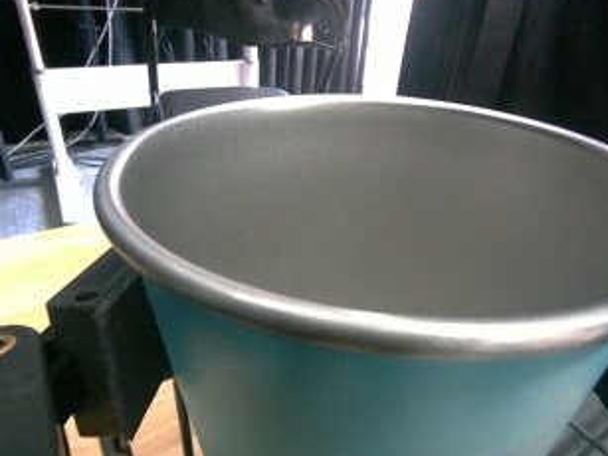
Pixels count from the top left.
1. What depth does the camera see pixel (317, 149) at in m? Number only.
0.09
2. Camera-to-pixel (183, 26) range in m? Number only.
0.87
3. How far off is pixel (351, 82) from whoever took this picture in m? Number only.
2.30
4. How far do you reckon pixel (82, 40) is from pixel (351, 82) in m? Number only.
1.28
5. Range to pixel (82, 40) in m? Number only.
1.60
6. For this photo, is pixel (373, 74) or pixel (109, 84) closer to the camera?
pixel (109, 84)
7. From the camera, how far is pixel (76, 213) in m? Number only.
1.42
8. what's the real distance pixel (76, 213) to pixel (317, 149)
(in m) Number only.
1.52
